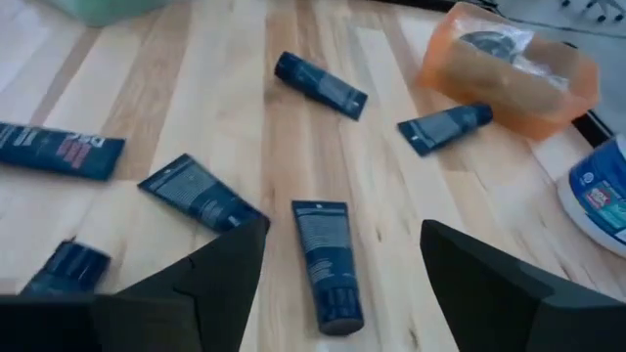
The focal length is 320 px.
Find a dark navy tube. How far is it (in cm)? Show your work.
Position in the image: (320, 216)
Edge pixels: (307, 269), (353, 263)
Apparent size = sqrt((353 - 307)^2 + (269 - 263)^2) = 46 px
Physical size ≈ 3.2 cm
Distance from the camera = focal length * physical size / apparent size = 320 * 3.2 / 46 = 22.3 cm
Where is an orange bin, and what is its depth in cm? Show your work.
Position in the image: (535, 84)
Edge pixels: (431, 40), (589, 109)
Apparent size = sqrt((589 - 431)^2 + (109 - 40)^2) = 172 px
Physical size ≈ 17.7 cm
Distance from the camera = focal length * physical size / apparent size = 320 * 17.7 / 172 = 32.9 cm
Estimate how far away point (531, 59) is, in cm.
41.5
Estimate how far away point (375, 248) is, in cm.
24.7
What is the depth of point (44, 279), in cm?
16.7
